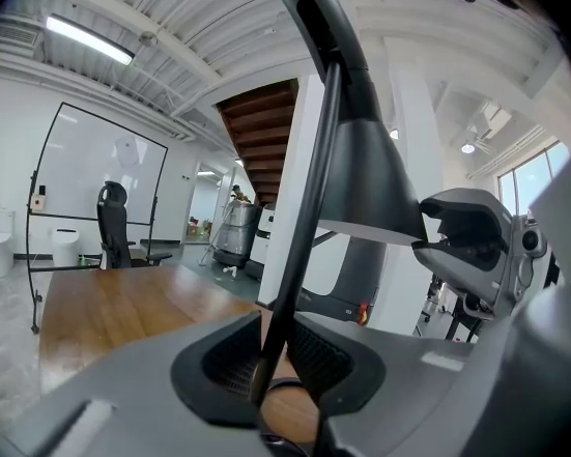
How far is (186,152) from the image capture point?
295.7cm

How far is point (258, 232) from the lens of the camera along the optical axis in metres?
2.10

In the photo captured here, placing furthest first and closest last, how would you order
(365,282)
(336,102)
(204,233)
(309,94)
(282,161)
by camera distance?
1. (204,233)
2. (282,161)
3. (309,94)
4. (365,282)
5. (336,102)

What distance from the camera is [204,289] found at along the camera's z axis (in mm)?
541

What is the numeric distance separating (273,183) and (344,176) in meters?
3.16

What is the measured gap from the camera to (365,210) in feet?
0.35

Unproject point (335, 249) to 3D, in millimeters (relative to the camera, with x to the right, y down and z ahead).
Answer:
(422, 173, 1295)

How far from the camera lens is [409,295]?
2.185 feet

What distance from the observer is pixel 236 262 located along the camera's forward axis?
7.331 ft

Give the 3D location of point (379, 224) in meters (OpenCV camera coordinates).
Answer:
(0.067, -0.003, 0.104)

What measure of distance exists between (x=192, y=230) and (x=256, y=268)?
8.868ft

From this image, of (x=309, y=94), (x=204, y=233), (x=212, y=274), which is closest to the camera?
(x=309, y=94)

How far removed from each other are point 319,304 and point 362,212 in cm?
135.9

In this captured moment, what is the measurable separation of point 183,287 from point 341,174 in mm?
639

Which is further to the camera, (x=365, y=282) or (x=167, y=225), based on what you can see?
(x=167, y=225)

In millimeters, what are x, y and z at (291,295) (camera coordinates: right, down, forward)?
(4, 37, 82)

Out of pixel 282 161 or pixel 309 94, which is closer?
pixel 309 94

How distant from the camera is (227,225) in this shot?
253.1 cm

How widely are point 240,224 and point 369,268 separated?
6.229 feet

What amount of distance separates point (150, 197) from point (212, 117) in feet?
5.81

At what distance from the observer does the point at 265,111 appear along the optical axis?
2.03 metres

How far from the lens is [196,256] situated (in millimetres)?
2524

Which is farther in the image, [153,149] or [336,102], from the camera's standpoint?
[153,149]
